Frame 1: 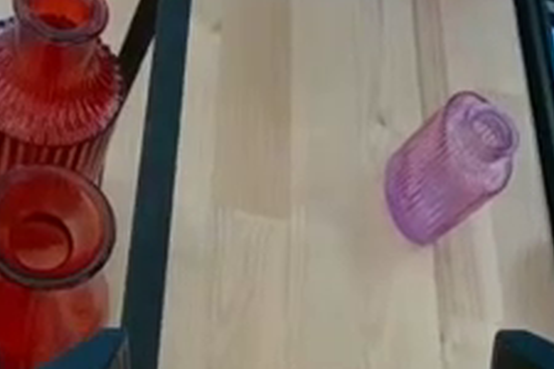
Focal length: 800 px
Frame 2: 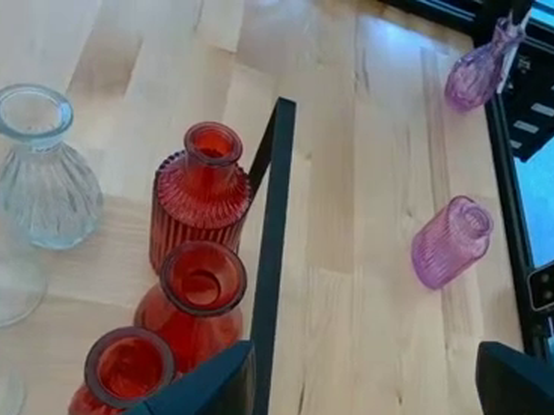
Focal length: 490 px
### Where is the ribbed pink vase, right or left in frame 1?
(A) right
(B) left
A

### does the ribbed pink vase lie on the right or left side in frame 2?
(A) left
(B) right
B

